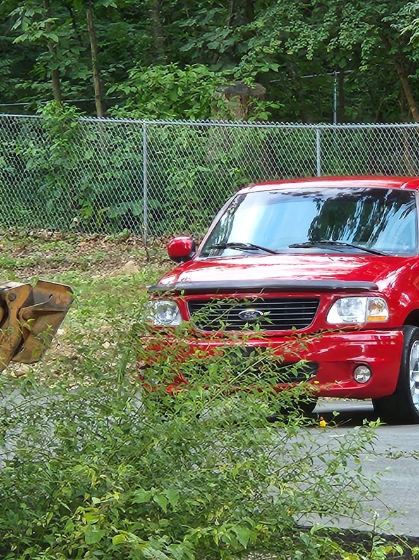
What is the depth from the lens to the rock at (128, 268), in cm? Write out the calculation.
Opposite edges: (119, 269), (140, 269)
Real size parallel to the image plane ≈ 29.5 cm
Size in the image = 140 − 119 = 21 px
Focal length ≈ 2570 px
Distance = focal length × real size ÷ size in the image = 2570 × 29.5 ÷ 21 = 3610.2 cm
